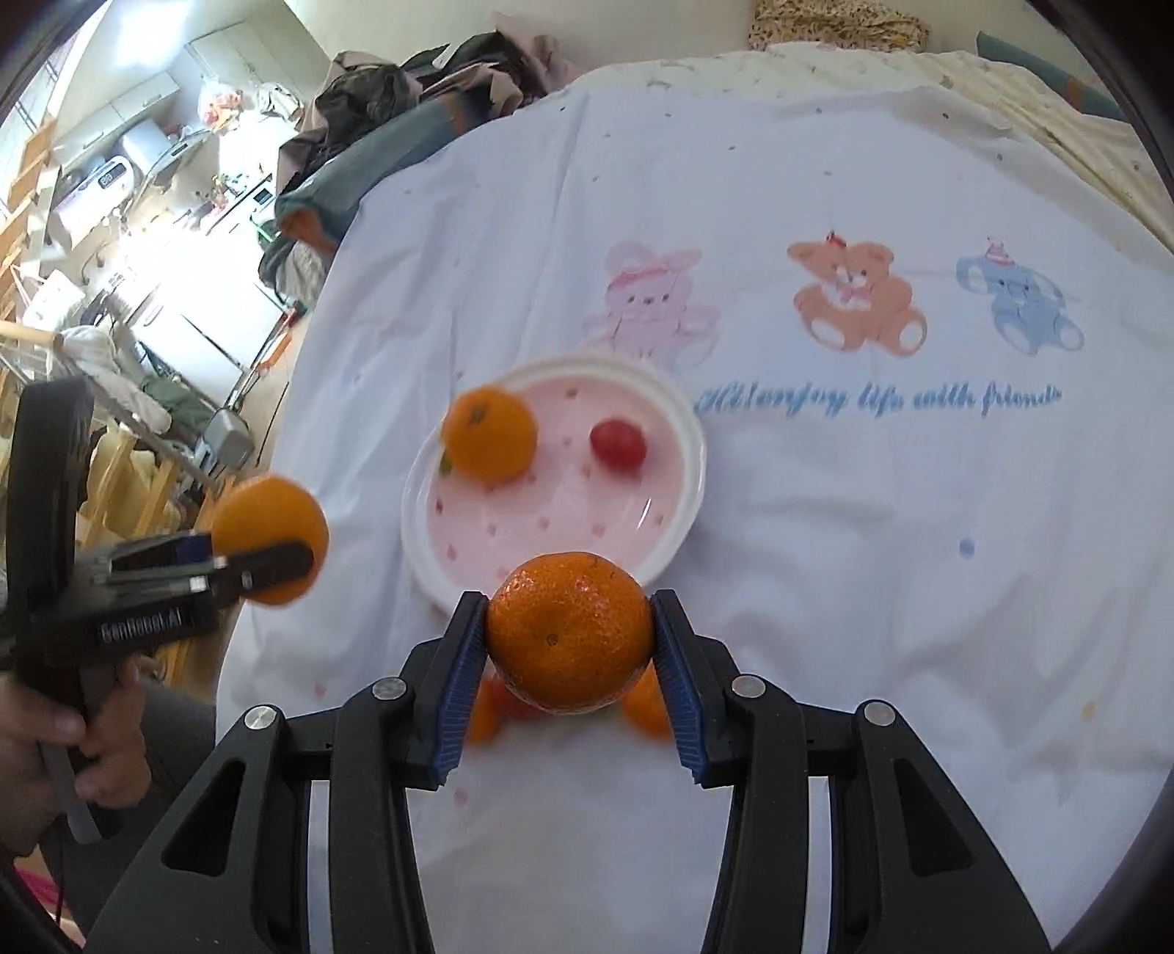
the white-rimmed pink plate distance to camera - 12 inches
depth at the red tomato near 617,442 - 11 inches
